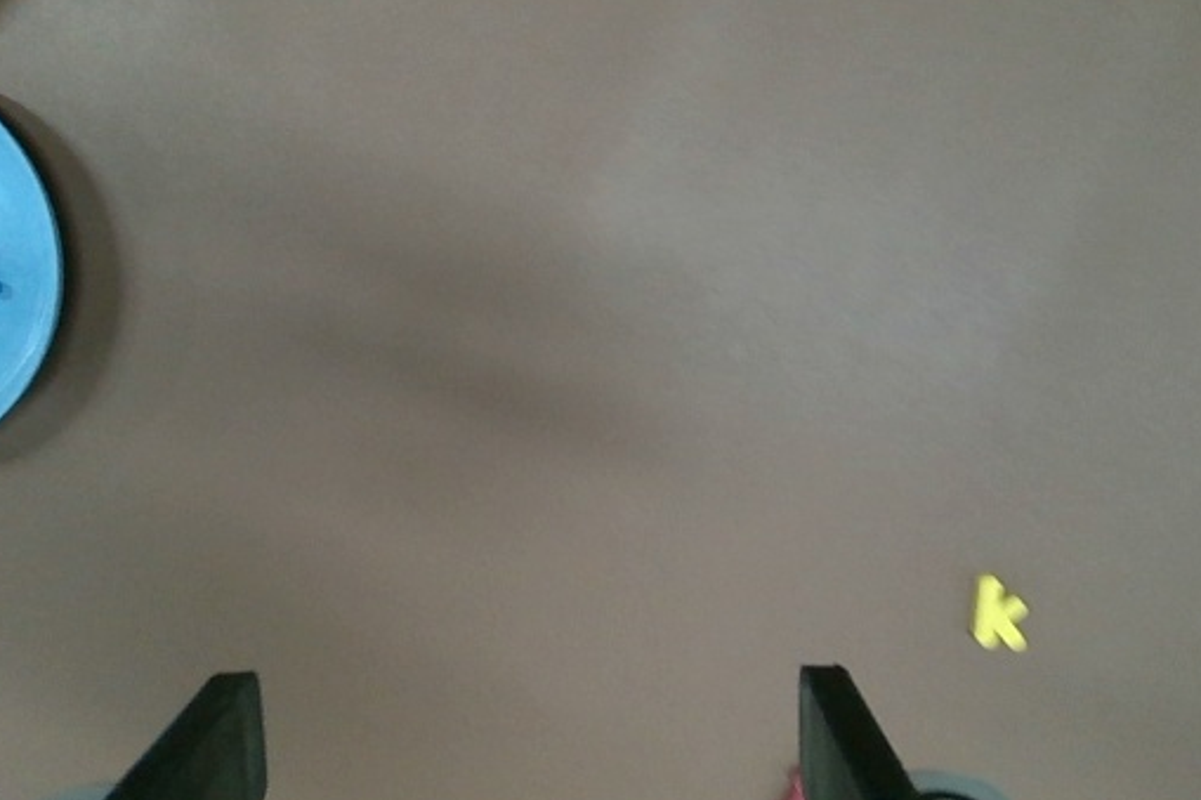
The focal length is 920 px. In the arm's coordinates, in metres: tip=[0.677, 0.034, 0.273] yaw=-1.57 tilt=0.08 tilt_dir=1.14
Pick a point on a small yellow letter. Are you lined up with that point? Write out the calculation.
Small yellow letter: at (1001, 612)
Going straight down, the gripper lands at: (604, 426)
Gap right in the image ≈ 0.187 m
Gap up in the image ≈ -0.089 m
Image right, in the arm's axes = (cos(yaw), sin(yaw)) = (cos(-1.57), sin(-1.57)) = (0.001, -1.000)
Image up, in the arm's axes = (-sin(yaw), cos(yaw)) = (1.000, 0.001)
Move = gap right × image right + gap up × image up = 0.187 × (0.001, -1.000) + (-0.089) × (1.000, 0.001) = (-0.089, -0.187) m
New position = tip + move = (0.677, 0.034) + (-0.089, -0.187) = (0.588, -0.153) m
Length of the move = √((-0.089)² + (-0.187)²) = 0.207 m
Lined up (within 0.02 m)? 0.207 ≥ 0.02, so no
